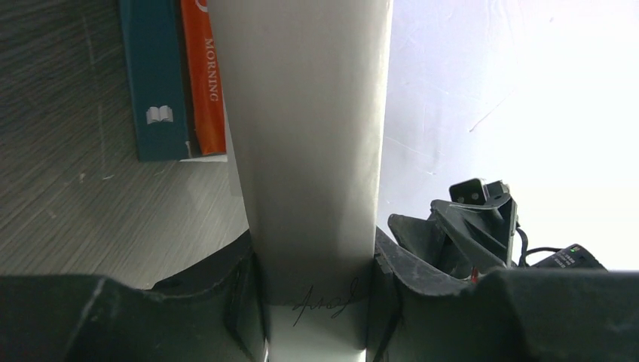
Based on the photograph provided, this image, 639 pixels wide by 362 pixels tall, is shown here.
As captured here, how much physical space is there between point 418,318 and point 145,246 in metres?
0.220

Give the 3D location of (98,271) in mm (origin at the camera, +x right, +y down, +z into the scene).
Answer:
(-128, 51, 187)

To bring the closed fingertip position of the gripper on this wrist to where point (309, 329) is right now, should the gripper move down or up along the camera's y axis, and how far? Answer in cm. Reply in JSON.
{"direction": "down", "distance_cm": 3.0}

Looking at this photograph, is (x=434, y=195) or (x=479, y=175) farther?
(x=434, y=195)

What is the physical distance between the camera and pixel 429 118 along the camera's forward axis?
0.497 meters

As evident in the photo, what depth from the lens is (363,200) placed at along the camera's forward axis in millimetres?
91

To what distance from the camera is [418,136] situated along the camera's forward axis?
52.0 centimetres

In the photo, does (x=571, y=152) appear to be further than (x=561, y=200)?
No

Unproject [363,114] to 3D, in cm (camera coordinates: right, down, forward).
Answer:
(1.1, -1.7, 8.1)

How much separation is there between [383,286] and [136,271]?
19.6 cm

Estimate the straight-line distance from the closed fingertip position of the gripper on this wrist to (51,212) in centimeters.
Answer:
13.3

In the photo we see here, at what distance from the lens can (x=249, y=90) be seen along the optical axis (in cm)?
7.7

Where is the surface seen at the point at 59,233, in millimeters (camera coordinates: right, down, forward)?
(-134, 26, 166)

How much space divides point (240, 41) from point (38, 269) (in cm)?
16.1

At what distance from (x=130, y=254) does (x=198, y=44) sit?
0.147m

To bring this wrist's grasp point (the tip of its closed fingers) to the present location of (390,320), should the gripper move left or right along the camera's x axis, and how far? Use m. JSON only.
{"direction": "right", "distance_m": 0.018}

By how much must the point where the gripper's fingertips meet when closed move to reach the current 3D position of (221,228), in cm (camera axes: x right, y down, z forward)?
(-9.7, 2.8, 18.4)

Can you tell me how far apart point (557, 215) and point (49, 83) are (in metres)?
0.724

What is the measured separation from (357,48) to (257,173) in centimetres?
3.9

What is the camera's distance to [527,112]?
47.6cm

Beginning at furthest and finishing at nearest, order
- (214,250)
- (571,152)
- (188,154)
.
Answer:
(571,152) → (214,250) → (188,154)

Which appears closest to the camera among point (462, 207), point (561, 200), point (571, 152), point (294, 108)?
point (294, 108)

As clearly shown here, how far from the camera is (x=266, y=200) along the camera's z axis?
0.290 ft

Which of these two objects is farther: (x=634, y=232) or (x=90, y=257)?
(x=634, y=232)

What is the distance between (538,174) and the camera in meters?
0.541

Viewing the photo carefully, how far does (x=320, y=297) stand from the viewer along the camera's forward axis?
10.0 centimetres

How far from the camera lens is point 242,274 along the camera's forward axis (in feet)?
0.278
